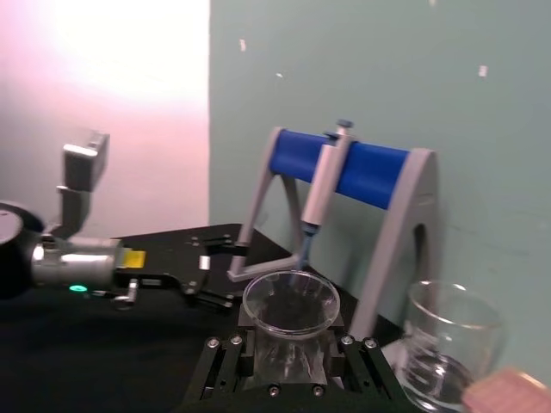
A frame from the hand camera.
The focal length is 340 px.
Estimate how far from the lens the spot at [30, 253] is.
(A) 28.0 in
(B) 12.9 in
(B) 12.9 in
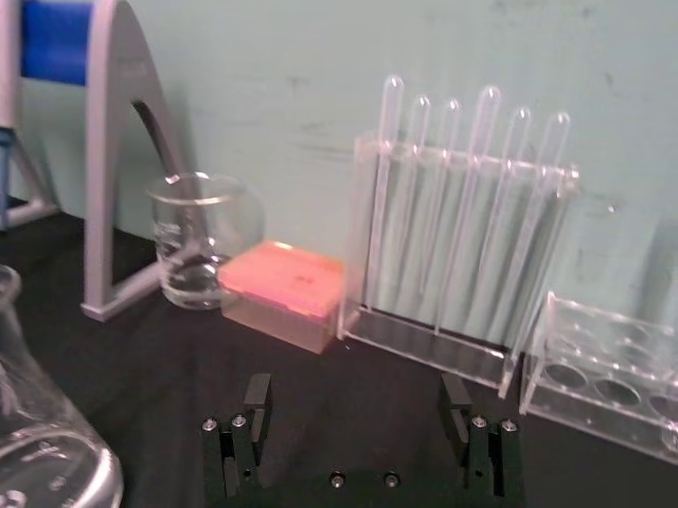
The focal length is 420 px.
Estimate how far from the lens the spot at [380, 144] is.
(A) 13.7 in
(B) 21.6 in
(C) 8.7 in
(A) 13.7 in
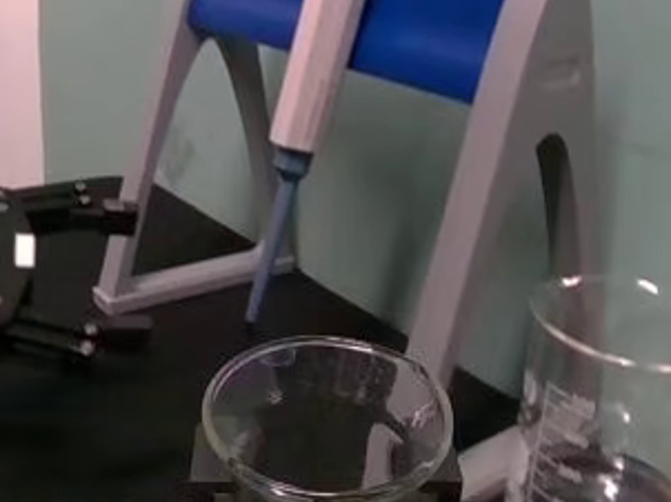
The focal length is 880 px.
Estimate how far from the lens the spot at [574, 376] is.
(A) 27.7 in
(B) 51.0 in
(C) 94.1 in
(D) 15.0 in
(D) 15.0 in
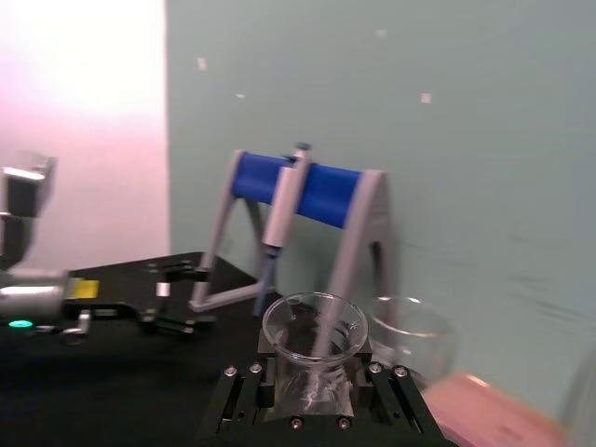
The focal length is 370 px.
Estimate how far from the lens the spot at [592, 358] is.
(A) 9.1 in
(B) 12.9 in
(B) 12.9 in
